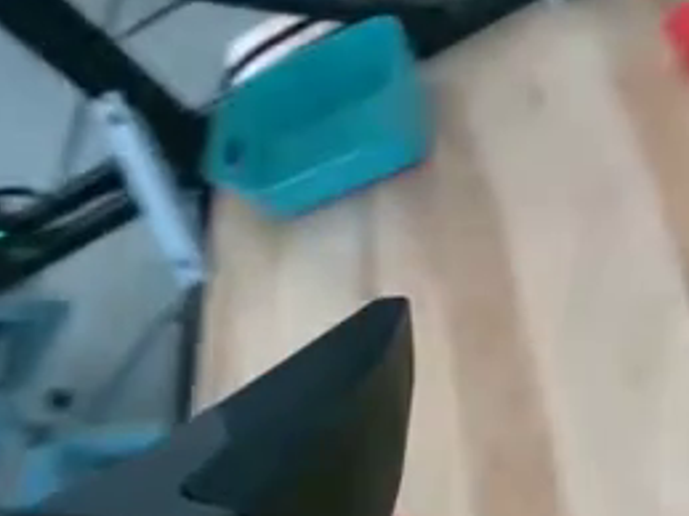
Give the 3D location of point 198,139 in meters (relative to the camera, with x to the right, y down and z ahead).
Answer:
(-0.111, -0.095, 0.711)

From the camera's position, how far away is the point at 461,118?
23.22 inches

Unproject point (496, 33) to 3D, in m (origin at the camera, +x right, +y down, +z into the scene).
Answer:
(0.112, -0.167, 0.617)

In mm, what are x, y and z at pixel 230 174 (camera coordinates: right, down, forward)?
(-79, -62, 649)

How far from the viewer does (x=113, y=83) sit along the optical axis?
662 mm

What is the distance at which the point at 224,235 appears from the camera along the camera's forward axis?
2.260 feet

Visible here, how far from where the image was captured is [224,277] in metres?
0.657

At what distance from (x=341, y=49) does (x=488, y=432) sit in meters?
0.333

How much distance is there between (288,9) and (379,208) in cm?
17.2

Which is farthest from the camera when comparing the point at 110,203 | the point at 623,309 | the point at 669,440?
the point at 110,203

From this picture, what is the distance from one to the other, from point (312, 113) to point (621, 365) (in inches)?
14.35

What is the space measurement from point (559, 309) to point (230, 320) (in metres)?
0.258

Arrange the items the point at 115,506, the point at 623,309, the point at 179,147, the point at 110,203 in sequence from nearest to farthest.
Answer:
the point at 115,506 → the point at 623,309 → the point at 179,147 → the point at 110,203

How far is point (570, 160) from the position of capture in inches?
19.78

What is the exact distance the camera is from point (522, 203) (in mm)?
509

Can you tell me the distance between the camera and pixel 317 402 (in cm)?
7.8

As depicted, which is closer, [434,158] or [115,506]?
[115,506]

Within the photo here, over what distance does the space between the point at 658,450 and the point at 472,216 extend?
20.2cm

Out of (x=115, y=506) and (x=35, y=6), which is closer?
(x=115, y=506)

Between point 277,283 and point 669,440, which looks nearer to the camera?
point 669,440

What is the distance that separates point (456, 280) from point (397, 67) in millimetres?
167

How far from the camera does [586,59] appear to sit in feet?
1.776

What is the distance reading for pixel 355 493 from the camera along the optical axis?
0.084 metres
